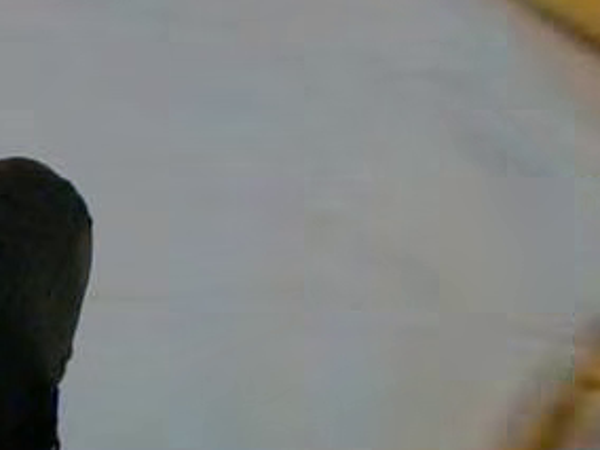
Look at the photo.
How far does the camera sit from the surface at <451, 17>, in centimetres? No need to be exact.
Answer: 40 centimetres
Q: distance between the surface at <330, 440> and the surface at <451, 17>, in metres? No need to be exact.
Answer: 0.22 metres
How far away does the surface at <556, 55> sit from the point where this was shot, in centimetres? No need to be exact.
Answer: 39 centimetres
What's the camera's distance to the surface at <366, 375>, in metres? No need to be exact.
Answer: 0.28 metres
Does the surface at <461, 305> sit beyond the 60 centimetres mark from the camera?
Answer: No
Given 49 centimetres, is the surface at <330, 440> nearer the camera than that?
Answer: Yes
